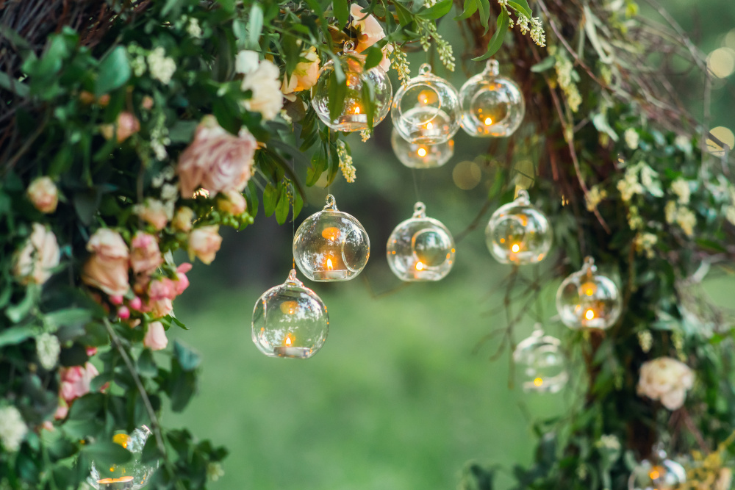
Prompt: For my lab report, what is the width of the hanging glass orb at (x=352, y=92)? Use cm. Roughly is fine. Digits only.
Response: 8

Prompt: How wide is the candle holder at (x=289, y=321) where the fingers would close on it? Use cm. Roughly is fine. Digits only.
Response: 8

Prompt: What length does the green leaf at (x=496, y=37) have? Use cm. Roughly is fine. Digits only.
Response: 5

